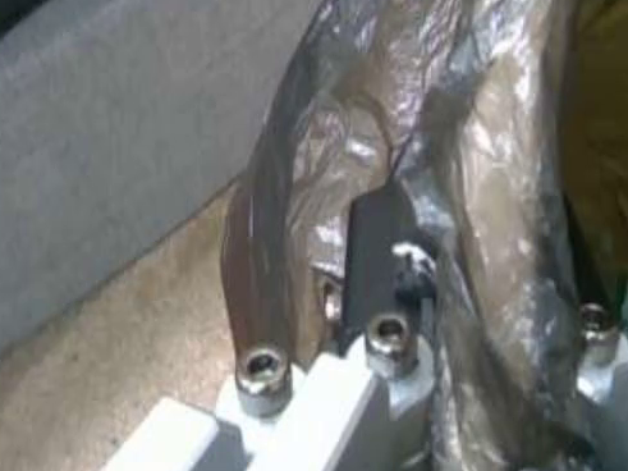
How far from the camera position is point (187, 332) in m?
0.48

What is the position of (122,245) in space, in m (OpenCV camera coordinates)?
(-0.147, 0.005, 0.497)

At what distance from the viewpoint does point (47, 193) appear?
0.43 meters

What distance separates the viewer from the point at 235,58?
1.576 ft

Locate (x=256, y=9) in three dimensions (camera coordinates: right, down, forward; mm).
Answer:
(-43, -130, 472)

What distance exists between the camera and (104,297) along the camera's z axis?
0.50 m

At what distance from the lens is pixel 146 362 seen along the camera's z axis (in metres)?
0.47

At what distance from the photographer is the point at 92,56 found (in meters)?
0.40

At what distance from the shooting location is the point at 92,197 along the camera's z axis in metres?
0.45

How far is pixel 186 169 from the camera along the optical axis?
1.636ft

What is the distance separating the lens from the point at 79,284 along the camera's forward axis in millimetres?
491

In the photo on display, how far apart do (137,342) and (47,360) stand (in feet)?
0.21

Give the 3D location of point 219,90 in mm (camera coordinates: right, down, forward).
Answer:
(-71, -84, 481)

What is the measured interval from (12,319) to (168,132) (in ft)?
0.49
